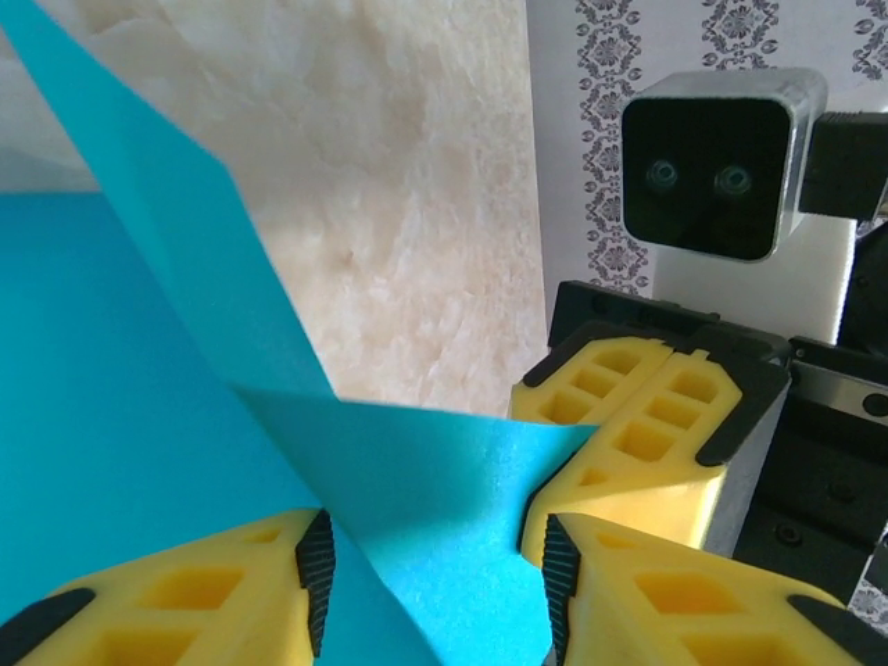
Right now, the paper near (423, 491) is 0.010 m from the gripper tips.
